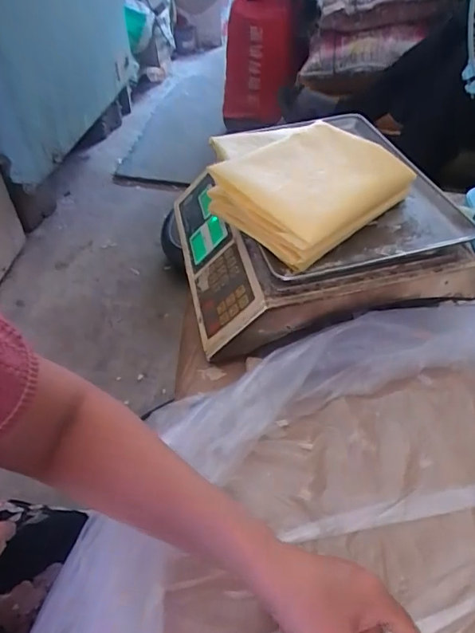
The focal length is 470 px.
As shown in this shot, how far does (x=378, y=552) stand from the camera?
412 mm

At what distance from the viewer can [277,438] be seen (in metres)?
0.481

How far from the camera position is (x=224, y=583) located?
0.394 meters

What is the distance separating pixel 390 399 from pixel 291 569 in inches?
9.94

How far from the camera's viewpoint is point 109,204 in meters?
1.607

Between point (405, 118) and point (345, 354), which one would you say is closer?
point (345, 354)

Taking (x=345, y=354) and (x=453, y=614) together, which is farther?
(x=345, y=354)

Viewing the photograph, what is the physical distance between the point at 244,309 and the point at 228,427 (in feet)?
0.431

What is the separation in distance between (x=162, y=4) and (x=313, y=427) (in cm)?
233.4

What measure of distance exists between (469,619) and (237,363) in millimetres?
317

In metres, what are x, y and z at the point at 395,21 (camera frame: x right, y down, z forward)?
(0.443, -0.826, 1.306)

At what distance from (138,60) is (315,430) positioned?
2.070 metres

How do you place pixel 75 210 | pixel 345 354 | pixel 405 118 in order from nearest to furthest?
pixel 345 354
pixel 405 118
pixel 75 210

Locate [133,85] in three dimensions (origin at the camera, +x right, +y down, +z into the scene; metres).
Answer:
(-0.460, -1.021, 2.061)

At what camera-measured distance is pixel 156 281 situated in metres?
1.322

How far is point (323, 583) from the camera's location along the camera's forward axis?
1.044ft

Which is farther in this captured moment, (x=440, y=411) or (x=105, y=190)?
(x=105, y=190)

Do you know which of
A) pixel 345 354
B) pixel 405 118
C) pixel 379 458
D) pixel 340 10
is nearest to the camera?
pixel 379 458

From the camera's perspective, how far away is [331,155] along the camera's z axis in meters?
0.574

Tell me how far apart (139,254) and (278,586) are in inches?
47.23

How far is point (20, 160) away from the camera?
1.234 metres

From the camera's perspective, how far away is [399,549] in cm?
41.4

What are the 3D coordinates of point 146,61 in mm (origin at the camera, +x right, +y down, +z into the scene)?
(-412, -1150, 2104)
